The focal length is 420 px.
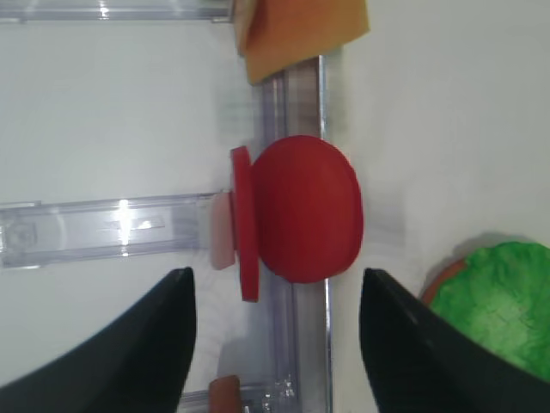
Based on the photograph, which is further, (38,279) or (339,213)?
(38,279)

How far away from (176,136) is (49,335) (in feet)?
0.463

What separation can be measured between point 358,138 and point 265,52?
85 mm

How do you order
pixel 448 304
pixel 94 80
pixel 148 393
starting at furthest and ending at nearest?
1. pixel 448 304
2. pixel 94 80
3. pixel 148 393

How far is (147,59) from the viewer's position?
0.253m

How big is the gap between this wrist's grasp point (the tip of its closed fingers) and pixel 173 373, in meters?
0.037

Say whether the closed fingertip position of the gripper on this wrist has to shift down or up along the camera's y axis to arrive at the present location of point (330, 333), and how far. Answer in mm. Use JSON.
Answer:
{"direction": "down", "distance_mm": 67}

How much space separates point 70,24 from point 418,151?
0.228 meters

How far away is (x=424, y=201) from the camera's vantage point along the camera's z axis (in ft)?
0.936

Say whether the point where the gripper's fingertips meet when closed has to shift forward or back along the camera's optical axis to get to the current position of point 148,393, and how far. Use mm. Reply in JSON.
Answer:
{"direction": "back", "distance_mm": 40}

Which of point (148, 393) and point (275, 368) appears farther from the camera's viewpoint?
point (275, 368)

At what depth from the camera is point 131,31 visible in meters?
0.251

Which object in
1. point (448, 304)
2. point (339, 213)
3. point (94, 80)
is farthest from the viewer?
point (448, 304)

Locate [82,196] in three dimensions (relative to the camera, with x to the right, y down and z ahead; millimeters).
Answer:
(-115, 5, 251)

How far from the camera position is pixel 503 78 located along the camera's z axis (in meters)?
0.285

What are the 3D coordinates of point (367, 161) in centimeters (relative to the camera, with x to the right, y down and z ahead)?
(6.0, -1.7, 27.8)

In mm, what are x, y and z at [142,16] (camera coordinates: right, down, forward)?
(-79, -101, 251)

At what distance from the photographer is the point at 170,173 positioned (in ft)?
0.850

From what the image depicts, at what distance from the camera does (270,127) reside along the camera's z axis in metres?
0.267

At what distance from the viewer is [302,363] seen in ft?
0.921

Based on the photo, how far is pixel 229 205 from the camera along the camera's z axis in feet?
0.718

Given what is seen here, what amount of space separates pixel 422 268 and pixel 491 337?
2.37 inches

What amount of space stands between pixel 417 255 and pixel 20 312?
251 mm

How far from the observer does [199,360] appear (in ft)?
0.885

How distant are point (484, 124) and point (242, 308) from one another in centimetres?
20.2

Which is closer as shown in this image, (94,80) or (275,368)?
(94,80)

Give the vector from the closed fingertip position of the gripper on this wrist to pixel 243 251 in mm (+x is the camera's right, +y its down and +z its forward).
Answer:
(-16, 1, 68)
